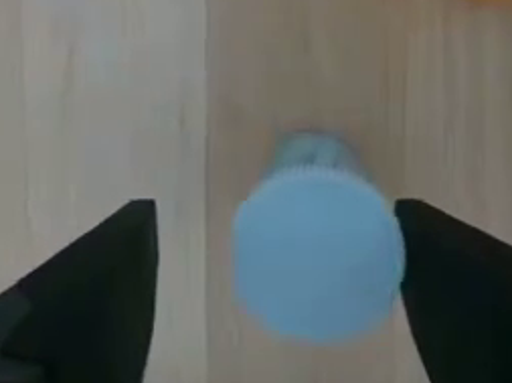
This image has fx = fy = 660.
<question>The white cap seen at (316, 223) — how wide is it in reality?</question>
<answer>about 25 mm</answer>
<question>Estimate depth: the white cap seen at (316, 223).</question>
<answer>about 95 mm</answer>
